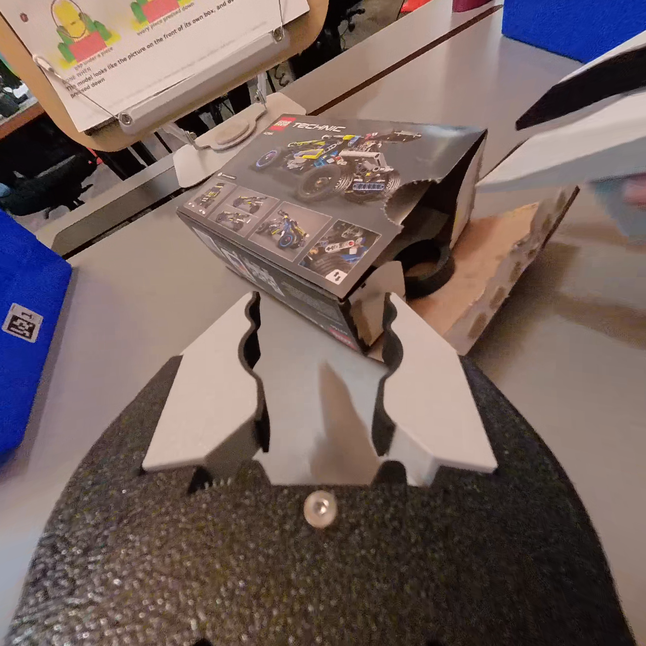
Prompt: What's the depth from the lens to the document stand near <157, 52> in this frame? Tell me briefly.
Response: Somewhere near 28.9 centimetres.

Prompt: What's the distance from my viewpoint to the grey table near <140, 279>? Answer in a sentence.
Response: It's roughly 32.6 centimetres from the lens.

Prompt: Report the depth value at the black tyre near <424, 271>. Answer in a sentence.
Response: The camera is 17.6 centimetres from the black tyre near <424, 271>.

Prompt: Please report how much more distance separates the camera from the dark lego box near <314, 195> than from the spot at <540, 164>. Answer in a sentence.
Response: The dark lego box near <314, 195> is farther by 6.6 centimetres.

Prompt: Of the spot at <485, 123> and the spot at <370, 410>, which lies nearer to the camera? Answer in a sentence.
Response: The spot at <370, 410> is in front.

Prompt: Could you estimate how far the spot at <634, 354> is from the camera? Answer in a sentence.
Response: It's 14.2 centimetres away.

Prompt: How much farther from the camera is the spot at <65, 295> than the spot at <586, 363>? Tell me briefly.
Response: 21.7 centimetres behind.

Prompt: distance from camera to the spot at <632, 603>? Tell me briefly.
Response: 10.4 centimetres from the camera.

